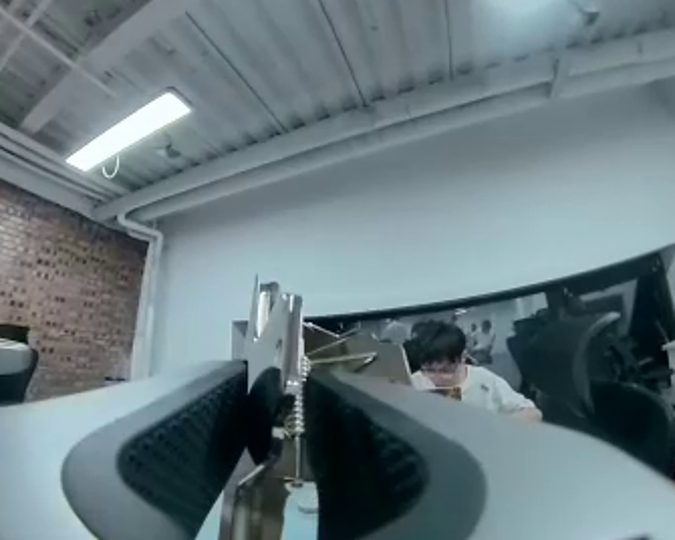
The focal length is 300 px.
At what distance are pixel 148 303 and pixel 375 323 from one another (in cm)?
205.2

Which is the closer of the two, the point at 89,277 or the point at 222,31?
the point at 222,31

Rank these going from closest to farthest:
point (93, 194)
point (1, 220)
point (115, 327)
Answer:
point (1, 220) < point (93, 194) < point (115, 327)

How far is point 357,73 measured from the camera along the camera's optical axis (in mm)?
1857

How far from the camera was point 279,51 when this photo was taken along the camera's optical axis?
5.201ft

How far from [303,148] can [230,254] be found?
1289 mm

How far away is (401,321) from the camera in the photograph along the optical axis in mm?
2257

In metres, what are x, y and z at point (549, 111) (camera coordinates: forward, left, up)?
(1.987, -1.709, 1.131)

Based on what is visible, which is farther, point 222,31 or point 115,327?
point 115,327

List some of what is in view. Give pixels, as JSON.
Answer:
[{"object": "clip", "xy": [252, 538]}]

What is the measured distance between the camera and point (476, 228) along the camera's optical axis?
209.9 cm

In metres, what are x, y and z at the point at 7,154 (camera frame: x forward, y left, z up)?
(1.378, 2.501, 0.759)

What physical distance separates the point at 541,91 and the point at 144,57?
100.96 inches

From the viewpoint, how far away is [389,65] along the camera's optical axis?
71.53 inches

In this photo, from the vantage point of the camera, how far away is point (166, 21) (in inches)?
38.65

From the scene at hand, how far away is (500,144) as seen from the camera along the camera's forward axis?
2098 millimetres

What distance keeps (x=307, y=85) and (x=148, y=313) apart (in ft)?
8.015

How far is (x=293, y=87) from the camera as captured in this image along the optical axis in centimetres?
190.4
